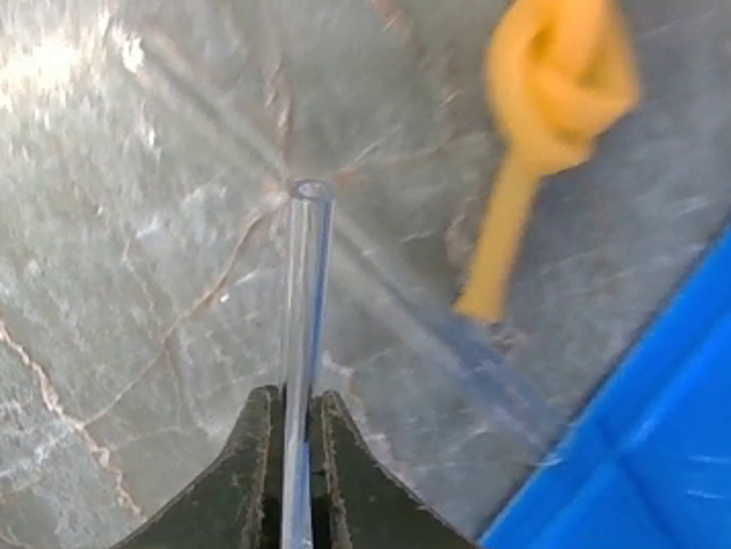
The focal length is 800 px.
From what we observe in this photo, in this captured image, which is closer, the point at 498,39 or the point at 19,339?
the point at 498,39

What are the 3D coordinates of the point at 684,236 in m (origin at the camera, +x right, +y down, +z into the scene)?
(0.077, -0.009, 0.199)

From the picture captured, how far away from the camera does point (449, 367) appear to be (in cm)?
20.7

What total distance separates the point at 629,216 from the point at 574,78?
0.180ft

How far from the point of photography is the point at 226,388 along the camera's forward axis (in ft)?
0.660

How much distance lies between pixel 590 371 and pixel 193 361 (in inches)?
4.06

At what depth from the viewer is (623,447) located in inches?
7.83

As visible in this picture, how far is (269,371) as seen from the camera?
0.201 m

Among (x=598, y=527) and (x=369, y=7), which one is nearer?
(x=369, y=7)

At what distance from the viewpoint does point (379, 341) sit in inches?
7.91

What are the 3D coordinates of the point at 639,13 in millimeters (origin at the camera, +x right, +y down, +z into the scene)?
(57, -54, 173)

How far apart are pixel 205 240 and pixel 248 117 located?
0.099 ft

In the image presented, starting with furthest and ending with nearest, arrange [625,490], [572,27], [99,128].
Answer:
1. [625,490]
2. [99,128]
3. [572,27]

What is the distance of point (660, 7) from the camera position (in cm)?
17.3

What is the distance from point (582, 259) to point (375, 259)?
0.050 m

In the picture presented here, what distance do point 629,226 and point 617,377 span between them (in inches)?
1.63

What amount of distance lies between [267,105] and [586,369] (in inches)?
4.26

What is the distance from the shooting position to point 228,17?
0.161 metres

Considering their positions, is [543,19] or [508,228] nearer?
[543,19]

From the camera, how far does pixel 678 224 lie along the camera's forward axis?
0.197m

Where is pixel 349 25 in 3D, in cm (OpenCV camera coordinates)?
(-0.4, -5.0, 16.5)

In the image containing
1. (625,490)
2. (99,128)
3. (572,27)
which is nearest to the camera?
(572,27)

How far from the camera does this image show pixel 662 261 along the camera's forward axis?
0.201 meters
